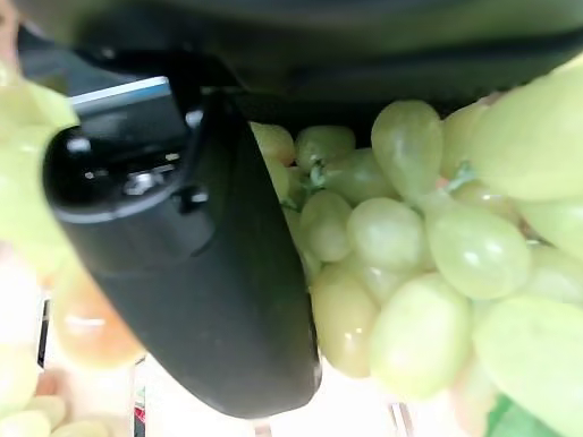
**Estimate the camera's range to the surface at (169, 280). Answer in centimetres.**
It's roughly 6.5 centimetres from the lens.

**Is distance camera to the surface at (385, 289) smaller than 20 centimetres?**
yes

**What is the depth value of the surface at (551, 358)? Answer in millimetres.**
It's roughly 75 millimetres from the lens.

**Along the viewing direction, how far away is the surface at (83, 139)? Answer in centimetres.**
The depth is 6.3 centimetres.

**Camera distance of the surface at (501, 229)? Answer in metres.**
0.083 metres.

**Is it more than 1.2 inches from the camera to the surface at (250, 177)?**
yes

